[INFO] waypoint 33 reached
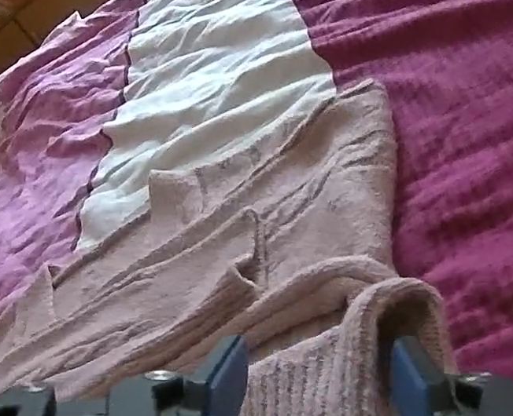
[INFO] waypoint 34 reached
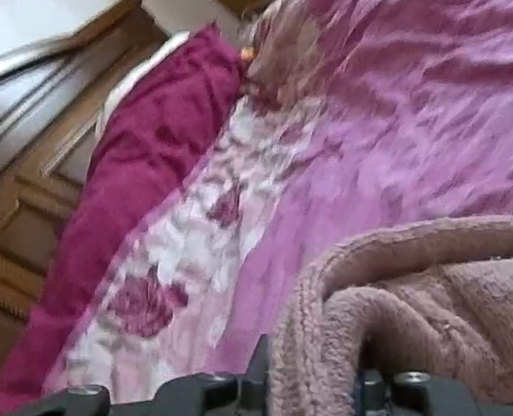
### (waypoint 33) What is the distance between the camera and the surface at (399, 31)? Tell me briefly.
About 407 mm.

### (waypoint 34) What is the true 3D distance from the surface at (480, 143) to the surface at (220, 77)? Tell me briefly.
Around 822 mm, point to point.

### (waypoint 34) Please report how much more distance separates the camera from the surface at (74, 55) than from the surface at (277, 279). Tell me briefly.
Roughly 1094 mm.

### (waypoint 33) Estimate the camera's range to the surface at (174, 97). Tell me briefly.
672 mm, roughly.

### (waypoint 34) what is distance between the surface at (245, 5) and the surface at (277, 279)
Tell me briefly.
Roughly 2022 mm.

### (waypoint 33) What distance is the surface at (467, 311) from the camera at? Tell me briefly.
Roughly 216 mm.

